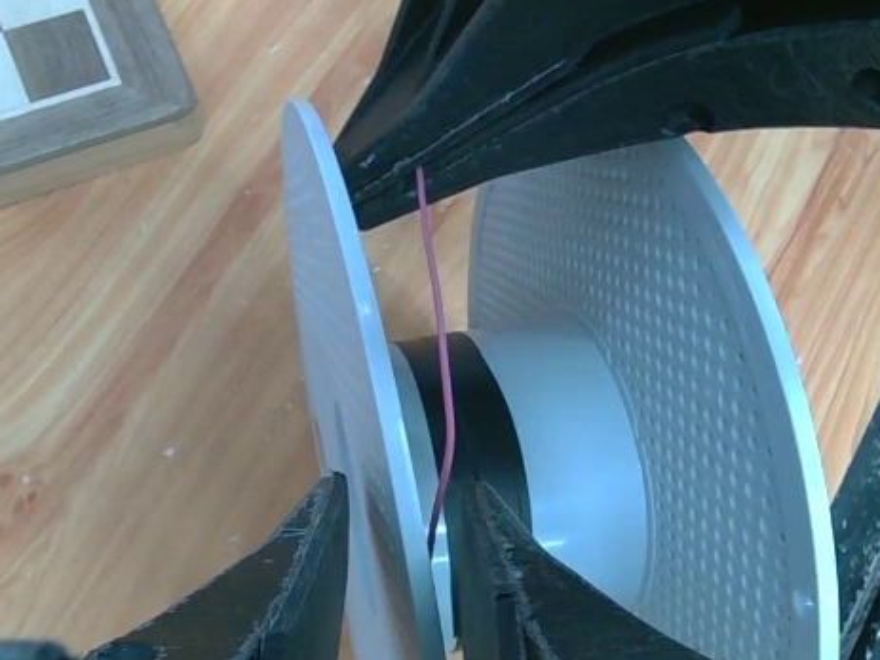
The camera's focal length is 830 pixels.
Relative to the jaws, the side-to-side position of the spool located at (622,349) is 1.9 in right.
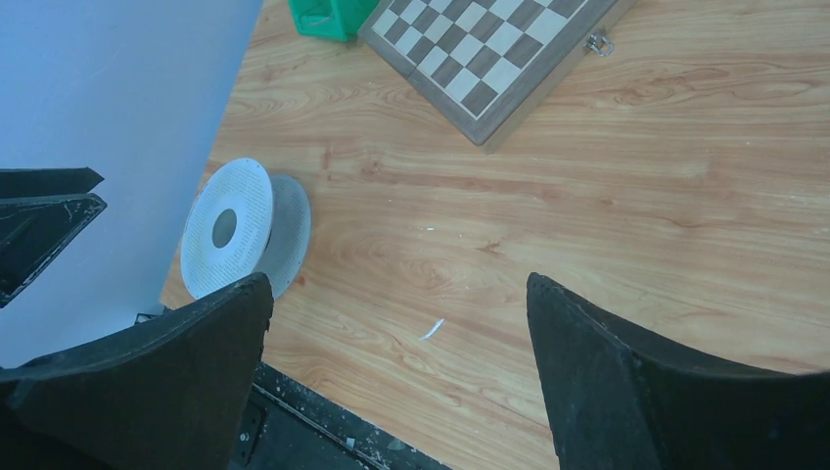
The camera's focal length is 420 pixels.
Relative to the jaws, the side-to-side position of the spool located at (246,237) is 7.9 in left.
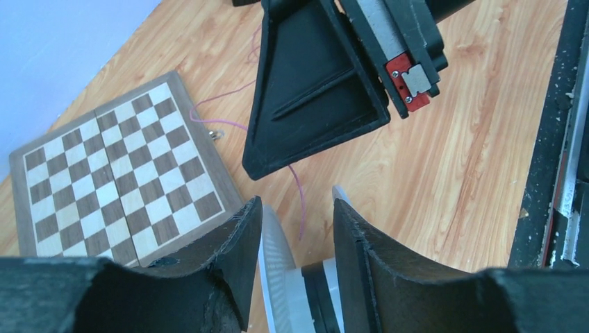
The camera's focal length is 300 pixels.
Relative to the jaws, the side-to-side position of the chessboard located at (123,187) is 9.5 in left.
